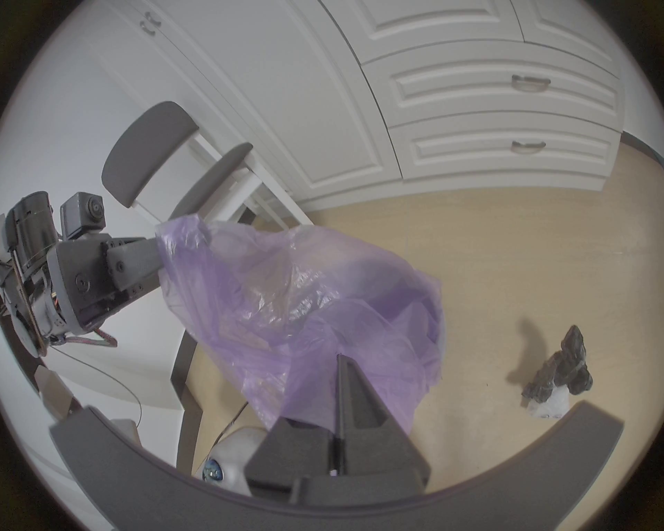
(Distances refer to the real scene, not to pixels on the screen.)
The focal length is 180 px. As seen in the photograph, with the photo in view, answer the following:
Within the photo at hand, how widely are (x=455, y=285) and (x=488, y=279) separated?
0.085 metres

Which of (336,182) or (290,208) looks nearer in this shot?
(290,208)

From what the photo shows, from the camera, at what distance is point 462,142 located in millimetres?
361

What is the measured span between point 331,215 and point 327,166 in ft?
0.738

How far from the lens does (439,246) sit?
1.506ft

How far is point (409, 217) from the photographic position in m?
0.557

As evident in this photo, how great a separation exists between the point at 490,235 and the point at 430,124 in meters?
0.339

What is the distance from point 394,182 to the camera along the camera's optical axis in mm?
573

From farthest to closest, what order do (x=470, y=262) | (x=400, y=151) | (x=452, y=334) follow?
(x=400, y=151)
(x=470, y=262)
(x=452, y=334)

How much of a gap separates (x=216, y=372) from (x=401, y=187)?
108.3 cm

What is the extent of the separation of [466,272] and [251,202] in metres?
0.957

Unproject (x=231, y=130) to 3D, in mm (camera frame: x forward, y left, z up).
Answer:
(496, 360, 486)

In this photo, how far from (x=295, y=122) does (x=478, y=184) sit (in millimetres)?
616

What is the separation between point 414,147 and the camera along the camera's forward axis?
43.1cm

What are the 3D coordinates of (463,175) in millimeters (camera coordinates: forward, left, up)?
(452, -417, 288)

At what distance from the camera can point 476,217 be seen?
0.434m

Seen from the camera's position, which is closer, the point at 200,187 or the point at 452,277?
the point at 200,187

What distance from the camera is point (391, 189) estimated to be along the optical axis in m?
0.607

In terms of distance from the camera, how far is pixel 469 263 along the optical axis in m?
0.392

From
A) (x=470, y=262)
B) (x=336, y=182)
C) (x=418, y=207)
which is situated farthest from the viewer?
(x=336, y=182)

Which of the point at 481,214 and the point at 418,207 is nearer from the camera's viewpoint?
the point at 481,214

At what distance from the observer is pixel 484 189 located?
0.453m

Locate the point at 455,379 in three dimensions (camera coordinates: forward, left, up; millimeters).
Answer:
(290, -259, -237)
